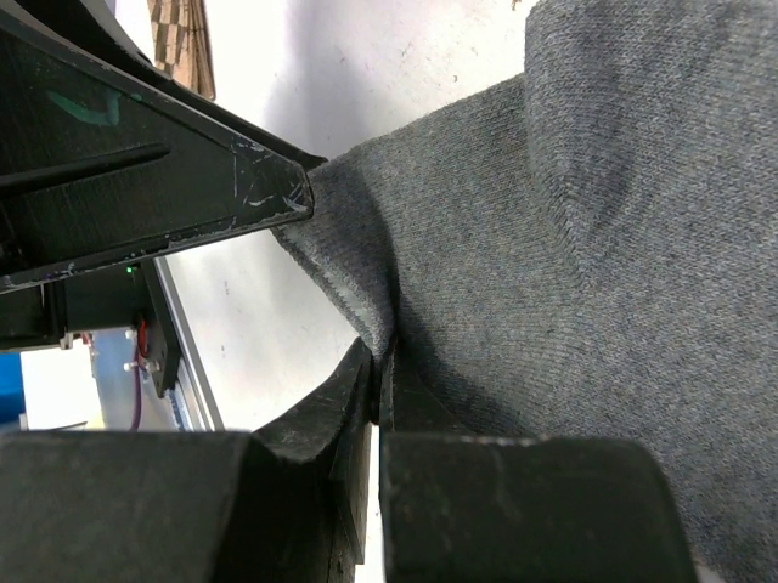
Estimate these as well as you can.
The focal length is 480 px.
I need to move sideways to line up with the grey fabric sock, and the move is 38mm to the right.
